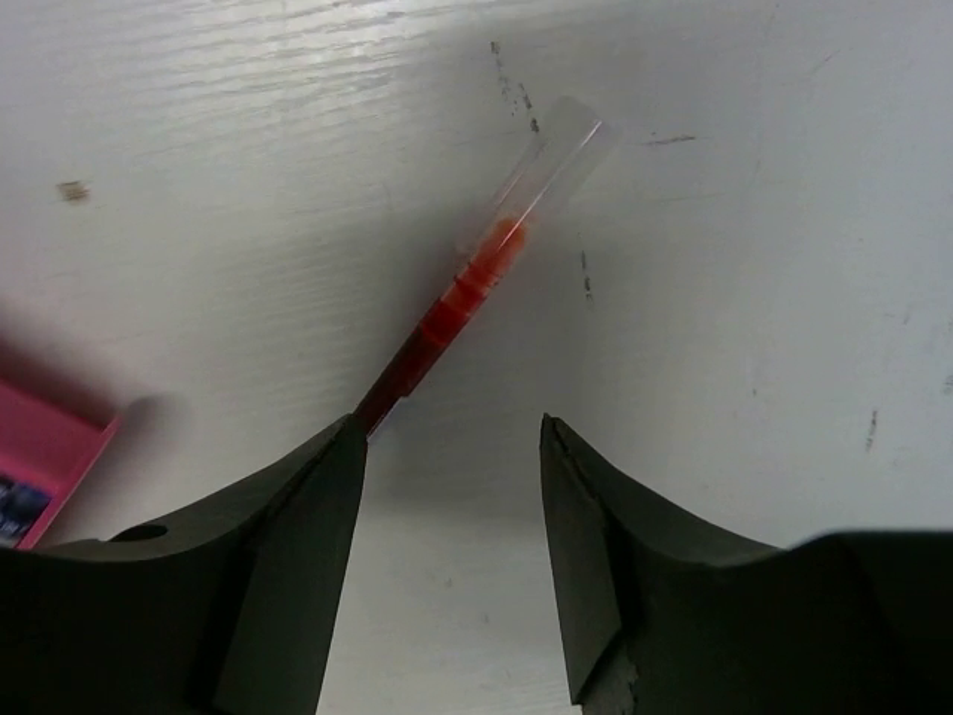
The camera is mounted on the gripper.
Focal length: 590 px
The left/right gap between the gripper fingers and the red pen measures 29 millimeters right.
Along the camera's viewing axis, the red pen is 138 millimeters out.
